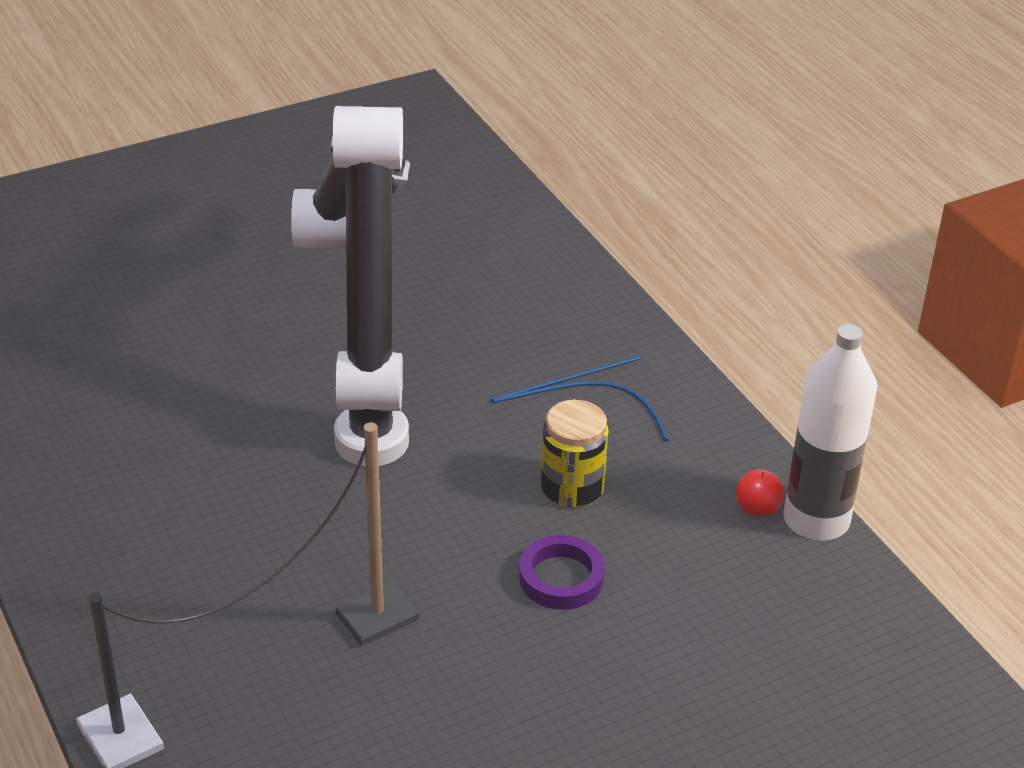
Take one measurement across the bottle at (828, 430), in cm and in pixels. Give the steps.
Actual span ≈ 8.7 cm
Endpoints: (797, 426), (867, 437)
Span in pixels = √((867 − 797)² + (437 − 426)²) = 71 px
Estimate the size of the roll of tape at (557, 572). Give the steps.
Actual span ≈ 10.5 cm
Endpoints: (519, 572), (603, 572)
Span in pixels = 603 − 519 = 84 px
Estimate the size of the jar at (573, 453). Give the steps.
Actual span ≈ 14.0 cm
Endpoints: (572, 506), (576, 400)
Span in pixels = √((576 − 572)² + (506 − 400)²) = 106 px
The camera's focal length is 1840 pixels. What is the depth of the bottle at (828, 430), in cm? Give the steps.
Depth = focal length × actual span ÷ span in pixels = 1840 × 8.7 ÷ 71 = 225.5 cm
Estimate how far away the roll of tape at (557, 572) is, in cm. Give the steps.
Depth = focal length × actual span ÷ span in pixels = 1840 × 10.5 ÷ 84 = 230.0 cm
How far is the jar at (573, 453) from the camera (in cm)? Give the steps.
Depth = focal length × actual span ÷ span in pixels = 1840 × 14.0 ÷ 106 = 243.0 cm
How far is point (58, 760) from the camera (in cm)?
299.9
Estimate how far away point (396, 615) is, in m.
2.249
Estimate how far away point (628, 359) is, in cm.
264.8
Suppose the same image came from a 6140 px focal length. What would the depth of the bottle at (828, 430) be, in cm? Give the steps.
Depth = focal length × actual span ÷ span in pixels = 6140 × 8.7 ÷ 71 = 752.4 cm
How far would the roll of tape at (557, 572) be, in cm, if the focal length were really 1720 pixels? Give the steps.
Depth = focal length × actual span ÷ span in pixels = 1720 × 10.5 ÷ 84 = 215.0 cm
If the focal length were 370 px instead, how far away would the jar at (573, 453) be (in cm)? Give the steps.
Depth = focal length × actual span ÷ span in pixels = 370 × 14.0 ÷ 106 = 48.9 cm
